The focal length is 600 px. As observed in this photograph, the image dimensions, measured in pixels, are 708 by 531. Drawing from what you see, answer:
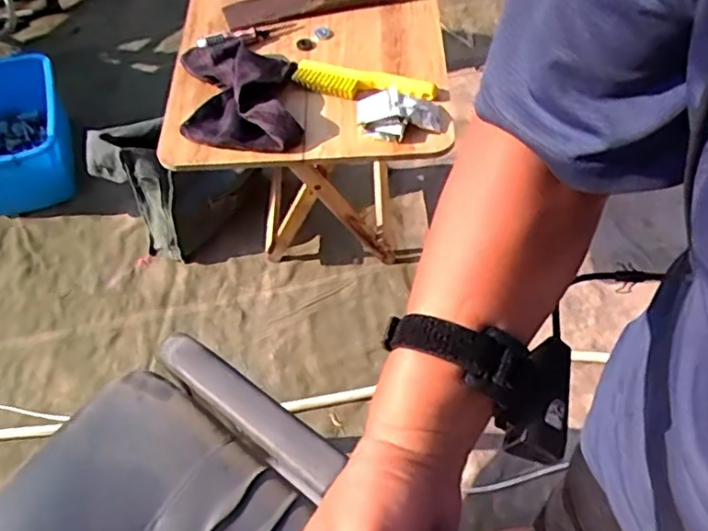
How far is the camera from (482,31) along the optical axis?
5.641 ft

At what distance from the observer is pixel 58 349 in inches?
52.08

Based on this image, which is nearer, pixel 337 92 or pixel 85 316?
pixel 337 92

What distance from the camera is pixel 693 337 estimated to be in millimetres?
306

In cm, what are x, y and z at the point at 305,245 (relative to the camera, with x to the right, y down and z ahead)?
(-11.4, -4.7, 142.8)

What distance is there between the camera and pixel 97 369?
1.318m

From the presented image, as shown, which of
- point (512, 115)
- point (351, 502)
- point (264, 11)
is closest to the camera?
point (351, 502)

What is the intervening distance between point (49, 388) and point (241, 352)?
43.1cm

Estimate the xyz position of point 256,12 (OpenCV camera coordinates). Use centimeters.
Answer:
(-18.6, -48.6, 116.1)

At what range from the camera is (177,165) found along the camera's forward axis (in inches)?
39.15

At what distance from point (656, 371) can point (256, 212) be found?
1152 mm

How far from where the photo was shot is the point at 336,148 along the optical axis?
0.964m

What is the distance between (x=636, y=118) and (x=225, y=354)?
1172 mm

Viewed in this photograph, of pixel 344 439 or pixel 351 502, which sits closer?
pixel 351 502

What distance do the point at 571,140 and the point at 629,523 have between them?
0.361m

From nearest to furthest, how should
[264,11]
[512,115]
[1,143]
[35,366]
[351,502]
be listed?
[351,502]
[512,115]
[264,11]
[35,366]
[1,143]

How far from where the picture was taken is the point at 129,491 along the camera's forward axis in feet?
2.523

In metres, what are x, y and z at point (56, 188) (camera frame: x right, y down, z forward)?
(-0.718, -0.185, 1.461)

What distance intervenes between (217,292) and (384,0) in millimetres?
736

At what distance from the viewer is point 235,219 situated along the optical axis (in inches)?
57.19

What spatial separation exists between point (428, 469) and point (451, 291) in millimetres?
95

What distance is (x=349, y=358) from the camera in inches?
50.47

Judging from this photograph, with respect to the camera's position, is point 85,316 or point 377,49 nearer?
point 377,49
